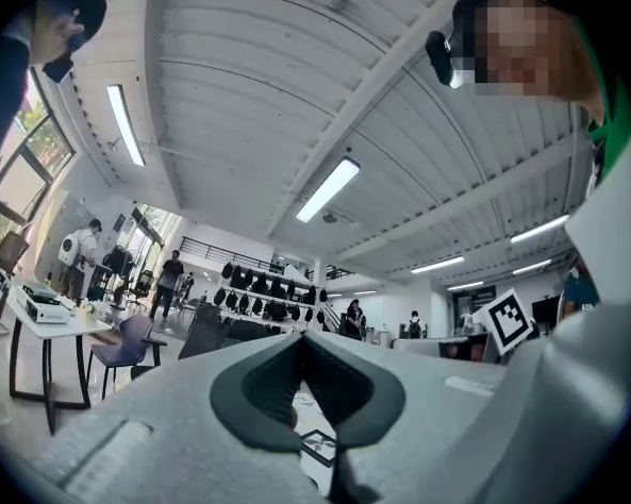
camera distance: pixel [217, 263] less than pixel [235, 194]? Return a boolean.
False
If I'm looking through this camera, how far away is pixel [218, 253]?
That's 15.1ft.
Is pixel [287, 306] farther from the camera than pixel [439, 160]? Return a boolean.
True
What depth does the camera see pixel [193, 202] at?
That's 8.8ft.
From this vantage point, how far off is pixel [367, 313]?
It's roughly 18.3ft from the lens.
